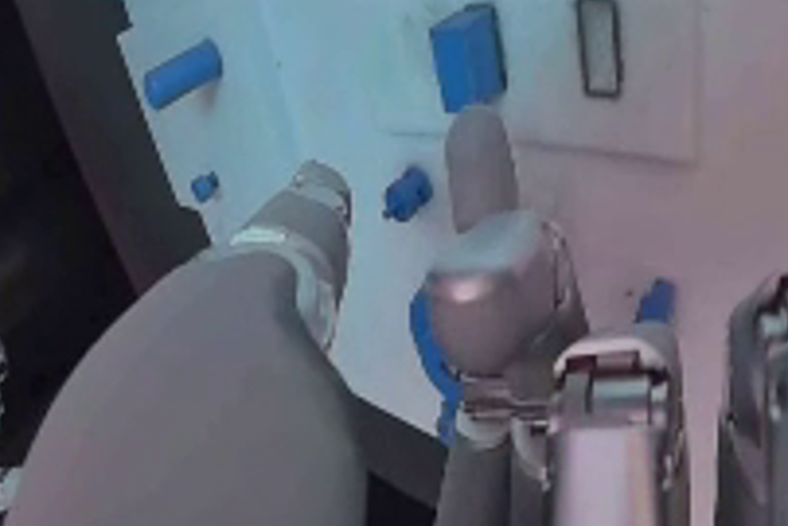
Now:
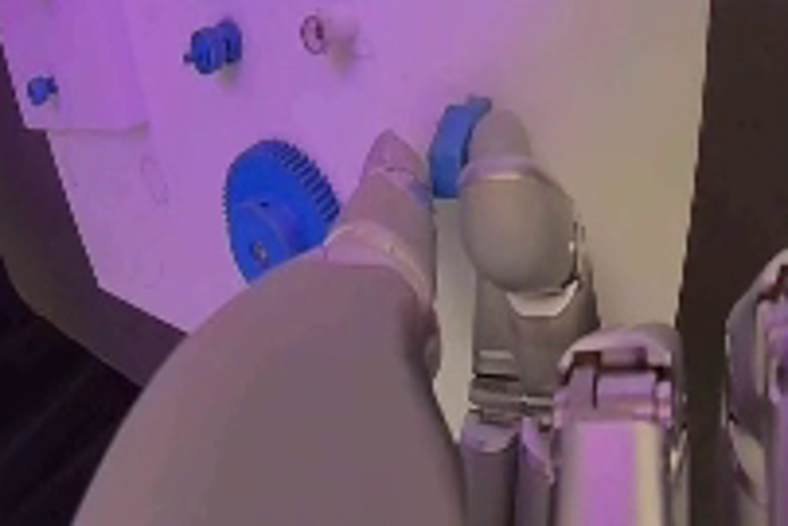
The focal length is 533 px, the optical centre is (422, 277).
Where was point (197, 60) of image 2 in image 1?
[394, 212]
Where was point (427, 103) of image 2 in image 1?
[620, 282]
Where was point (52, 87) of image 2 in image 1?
[215, 184]
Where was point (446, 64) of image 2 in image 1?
[642, 257]
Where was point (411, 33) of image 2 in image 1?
[611, 227]
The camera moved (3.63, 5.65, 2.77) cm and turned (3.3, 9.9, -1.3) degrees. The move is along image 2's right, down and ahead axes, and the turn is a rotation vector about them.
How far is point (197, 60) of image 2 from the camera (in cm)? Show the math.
In image 1: (394, 212)
Lens distortion: too large to triangulate
Estimated depth ≈ 18.2 cm
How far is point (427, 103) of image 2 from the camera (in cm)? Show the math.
In image 1: (620, 282)
Lens distortion: too large to triangulate
Estimated depth ≈ 16.2 cm
